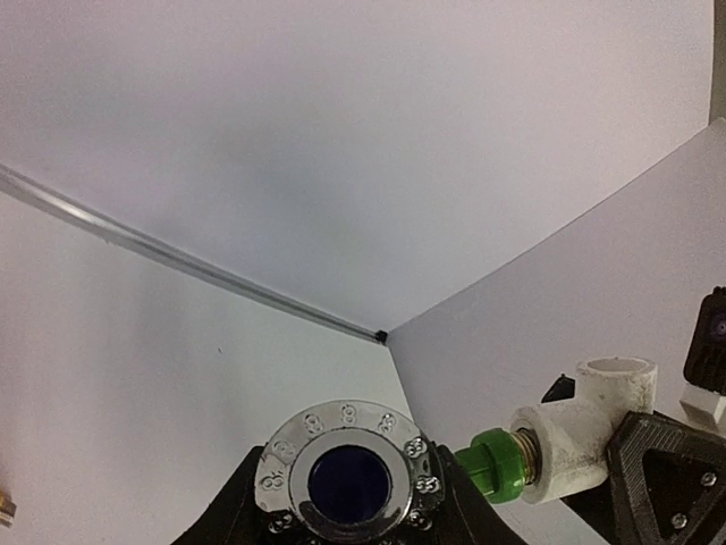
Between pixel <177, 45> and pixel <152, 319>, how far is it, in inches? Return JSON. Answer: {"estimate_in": 11.3}
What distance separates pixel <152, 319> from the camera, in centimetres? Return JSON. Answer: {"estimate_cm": 38.9}
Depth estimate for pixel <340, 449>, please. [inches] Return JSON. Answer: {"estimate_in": 2.7}
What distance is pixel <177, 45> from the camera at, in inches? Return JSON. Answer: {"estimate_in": 11.7}
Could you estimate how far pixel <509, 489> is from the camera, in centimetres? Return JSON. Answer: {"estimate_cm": 10.4}
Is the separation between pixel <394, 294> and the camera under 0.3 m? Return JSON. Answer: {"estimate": false}
